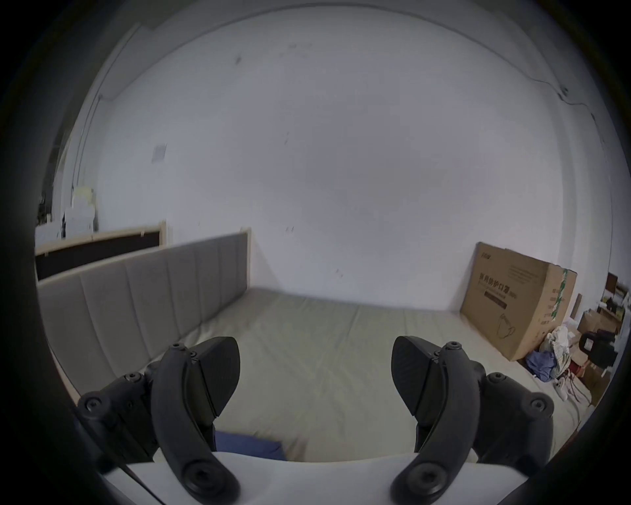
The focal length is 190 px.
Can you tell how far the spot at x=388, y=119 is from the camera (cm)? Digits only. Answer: 88.3
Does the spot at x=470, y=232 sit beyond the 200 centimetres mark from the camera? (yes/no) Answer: no
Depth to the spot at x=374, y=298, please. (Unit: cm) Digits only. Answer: 113.7
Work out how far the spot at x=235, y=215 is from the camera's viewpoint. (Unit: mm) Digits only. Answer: 1166
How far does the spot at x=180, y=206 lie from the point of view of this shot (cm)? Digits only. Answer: 122.8
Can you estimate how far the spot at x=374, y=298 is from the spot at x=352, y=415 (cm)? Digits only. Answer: 82.5
